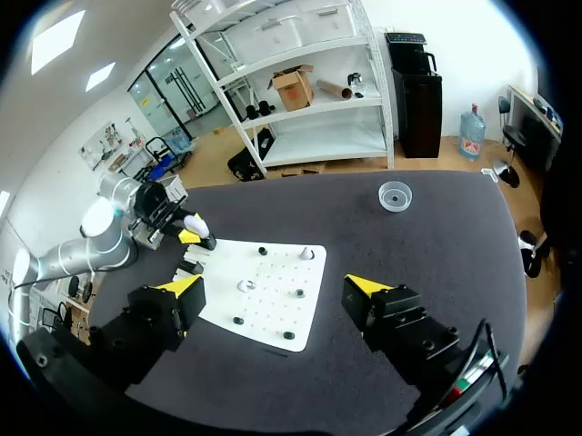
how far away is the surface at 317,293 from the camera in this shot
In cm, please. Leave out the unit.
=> 24.2
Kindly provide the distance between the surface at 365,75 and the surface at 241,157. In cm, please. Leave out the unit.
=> 144.1
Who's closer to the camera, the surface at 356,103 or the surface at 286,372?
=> surface at 286,372
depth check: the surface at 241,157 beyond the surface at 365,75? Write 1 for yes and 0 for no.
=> 1
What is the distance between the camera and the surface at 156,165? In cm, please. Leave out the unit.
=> 324.1
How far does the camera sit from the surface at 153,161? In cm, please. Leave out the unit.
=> 395.1
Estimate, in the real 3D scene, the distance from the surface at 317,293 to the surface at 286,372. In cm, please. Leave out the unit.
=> 12.0
